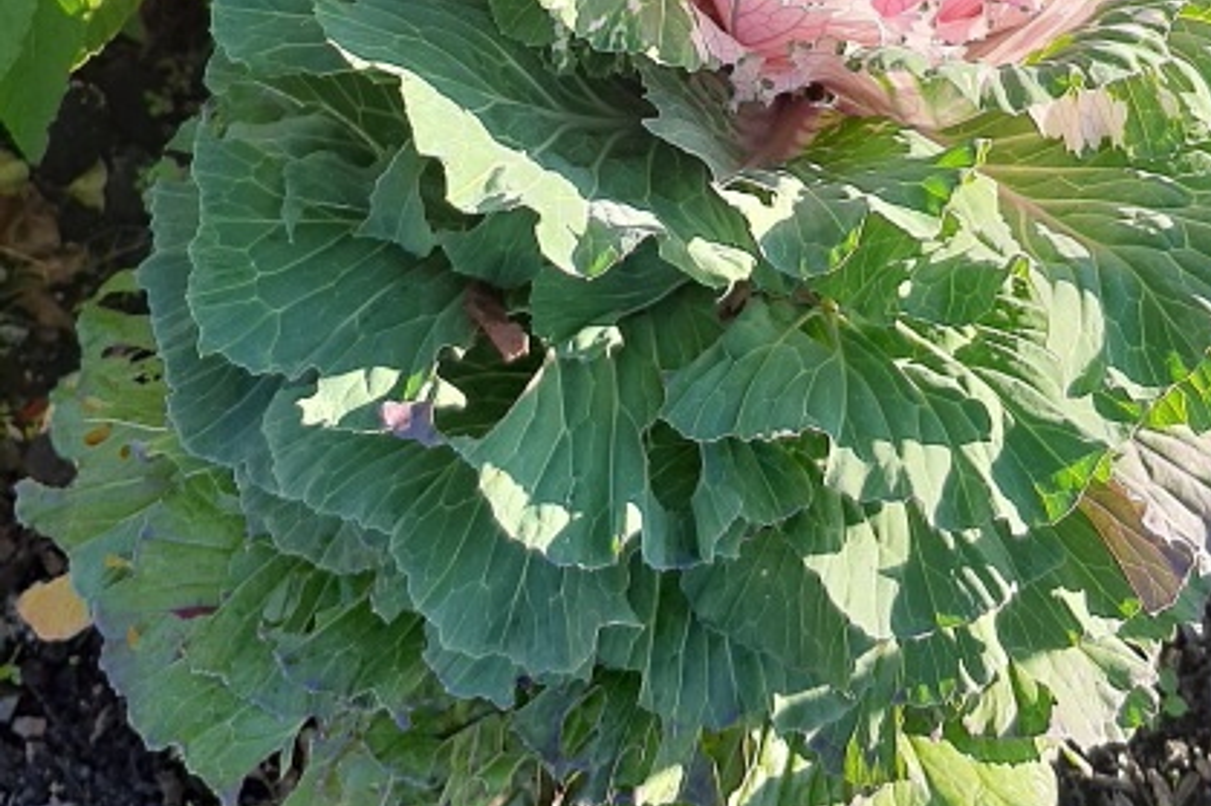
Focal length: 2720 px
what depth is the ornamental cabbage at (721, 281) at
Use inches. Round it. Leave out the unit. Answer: 26
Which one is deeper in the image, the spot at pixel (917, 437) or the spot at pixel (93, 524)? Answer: spot at pixel (93, 524)
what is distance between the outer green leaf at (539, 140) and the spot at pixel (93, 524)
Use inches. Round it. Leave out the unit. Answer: 15
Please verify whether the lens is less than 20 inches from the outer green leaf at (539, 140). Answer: no
